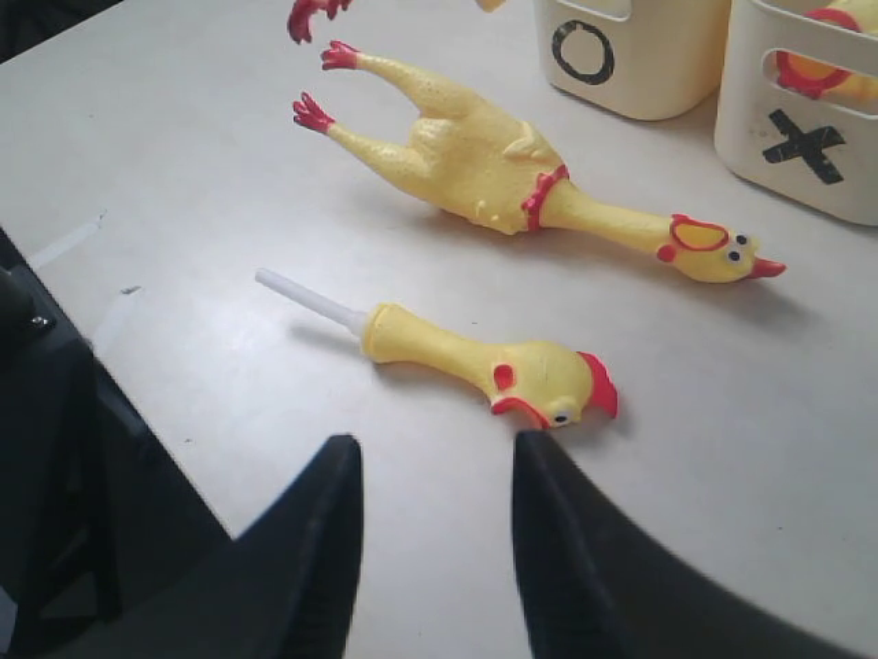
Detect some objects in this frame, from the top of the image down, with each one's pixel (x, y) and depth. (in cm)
1. white plastic bin: [637, 59], 52.5 cm
2. yellow rubber chicken: [812, 78], 41.8 cm
3. white plastic bin: [821, 153], 44.8 cm
4. yellow rubber chicken: [464, 155], 49.1 cm
5. yellow chicken head toy: [708, 253], 43.6 cm
6. yellow chicken head toy: [546, 382], 40.1 cm
7. yellow rubber chicken: [552, 383], 40.0 cm

